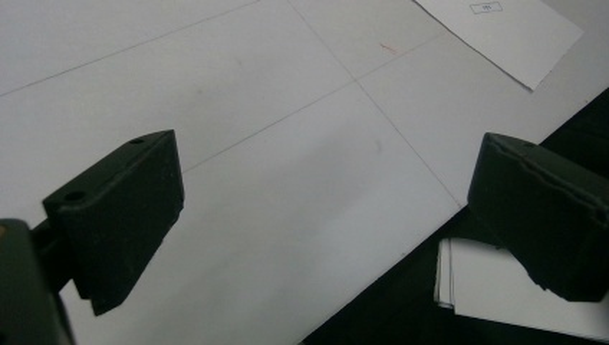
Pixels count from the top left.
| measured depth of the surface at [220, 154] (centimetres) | 17.7 |
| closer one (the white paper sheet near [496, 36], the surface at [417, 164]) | surface at [417, 164] |
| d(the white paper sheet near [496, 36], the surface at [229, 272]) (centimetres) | 26.7 |
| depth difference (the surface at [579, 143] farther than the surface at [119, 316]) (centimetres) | 8.3 |
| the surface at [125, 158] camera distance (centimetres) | 7.0 |
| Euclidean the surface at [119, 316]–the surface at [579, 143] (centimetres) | 30.5 |
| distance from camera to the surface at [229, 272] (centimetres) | 15.4 |
